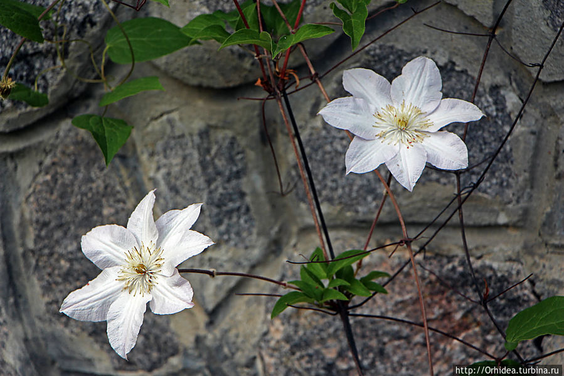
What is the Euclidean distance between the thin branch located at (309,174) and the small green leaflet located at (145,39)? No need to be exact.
About 19 cm apart.
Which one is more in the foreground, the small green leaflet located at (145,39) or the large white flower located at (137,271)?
The large white flower, I think.
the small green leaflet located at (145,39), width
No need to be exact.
Around 4 cm across.
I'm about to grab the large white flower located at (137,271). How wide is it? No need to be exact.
roughly 11 cm
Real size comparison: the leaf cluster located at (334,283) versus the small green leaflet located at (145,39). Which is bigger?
Going with the leaf cluster.
